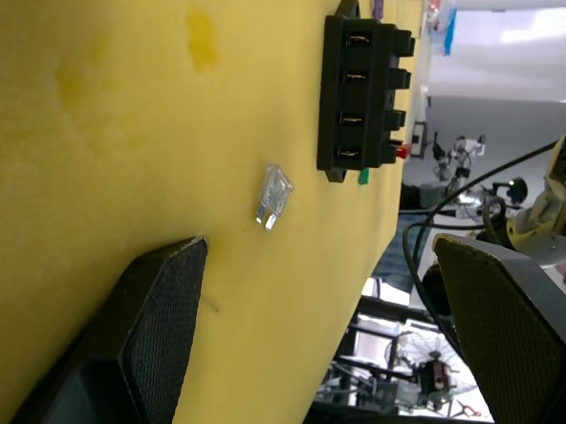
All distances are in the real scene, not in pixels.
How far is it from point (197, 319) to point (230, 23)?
78mm

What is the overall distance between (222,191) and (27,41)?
0.059 metres

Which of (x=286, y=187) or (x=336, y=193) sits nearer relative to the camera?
(x=286, y=187)

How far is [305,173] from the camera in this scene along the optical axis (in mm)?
173

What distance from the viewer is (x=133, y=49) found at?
0.071 meters

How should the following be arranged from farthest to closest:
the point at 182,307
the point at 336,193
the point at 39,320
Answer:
the point at 336,193 → the point at 182,307 → the point at 39,320

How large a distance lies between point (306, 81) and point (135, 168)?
0.100 meters

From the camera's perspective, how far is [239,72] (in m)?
0.104

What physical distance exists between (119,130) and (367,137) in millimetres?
126

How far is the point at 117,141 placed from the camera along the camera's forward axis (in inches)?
2.80

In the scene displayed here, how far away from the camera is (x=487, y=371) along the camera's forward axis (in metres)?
0.076

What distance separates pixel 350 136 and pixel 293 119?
4.0 centimetres

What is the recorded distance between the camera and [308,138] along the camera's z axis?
0.169 meters

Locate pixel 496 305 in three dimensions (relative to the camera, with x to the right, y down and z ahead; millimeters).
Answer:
(42, 18, 73)

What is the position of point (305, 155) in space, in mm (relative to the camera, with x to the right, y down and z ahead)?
(10, -26, 169)

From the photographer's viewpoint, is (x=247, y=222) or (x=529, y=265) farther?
(x=247, y=222)

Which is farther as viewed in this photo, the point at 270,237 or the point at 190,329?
the point at 270,237

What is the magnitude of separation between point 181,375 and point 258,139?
0.239ft

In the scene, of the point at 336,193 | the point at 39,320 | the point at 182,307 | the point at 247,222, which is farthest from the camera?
the point at 336,193

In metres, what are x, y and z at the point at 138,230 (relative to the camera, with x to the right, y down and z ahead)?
(-0.030, 0.004, 0.078)

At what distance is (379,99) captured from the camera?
0.167 metres

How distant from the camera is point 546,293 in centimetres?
6.6

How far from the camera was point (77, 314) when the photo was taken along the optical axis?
0.066 metres
